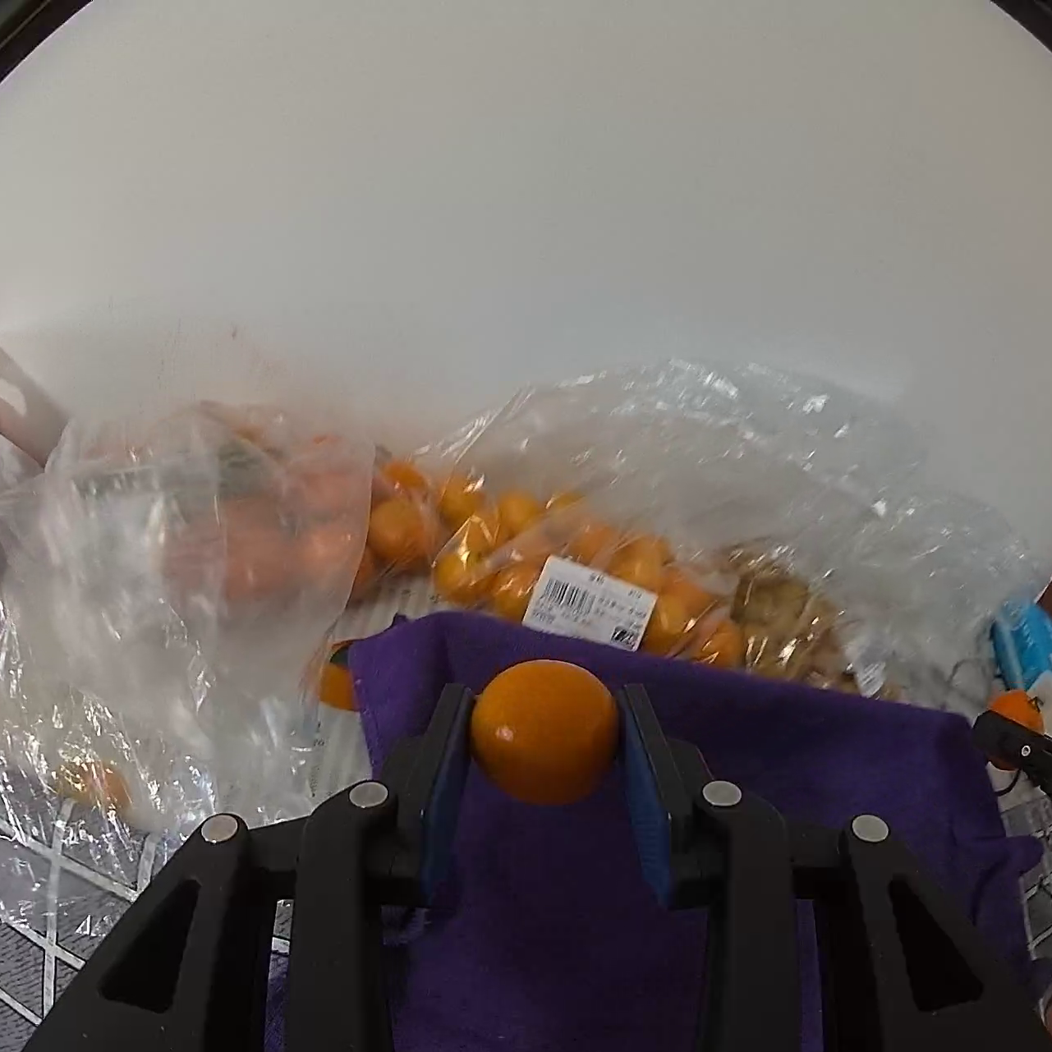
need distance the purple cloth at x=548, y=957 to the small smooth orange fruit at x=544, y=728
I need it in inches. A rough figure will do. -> Looks like 4 in.
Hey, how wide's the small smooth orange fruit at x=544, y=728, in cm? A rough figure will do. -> It measures about 3 cm.
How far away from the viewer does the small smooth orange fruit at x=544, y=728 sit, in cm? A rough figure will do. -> Estimated at 10 cm.
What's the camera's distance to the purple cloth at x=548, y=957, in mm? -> The camera is 133 mm from the purple cloth at x=548, y=957.
